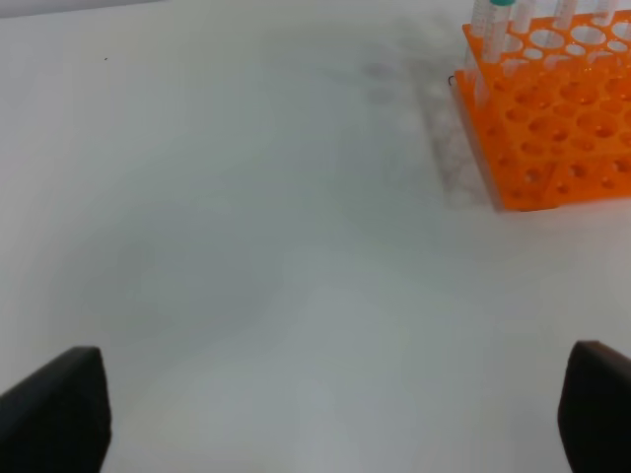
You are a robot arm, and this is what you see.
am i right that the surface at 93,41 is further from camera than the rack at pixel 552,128 Yes.
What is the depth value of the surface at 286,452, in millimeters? It's about 304 mm away.
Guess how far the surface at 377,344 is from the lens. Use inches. Depth: 13.5 in.
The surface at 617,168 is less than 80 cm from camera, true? Yes.
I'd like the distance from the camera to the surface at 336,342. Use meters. Maybe 0.344 m.
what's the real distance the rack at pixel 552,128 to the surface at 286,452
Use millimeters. approx 257 mm
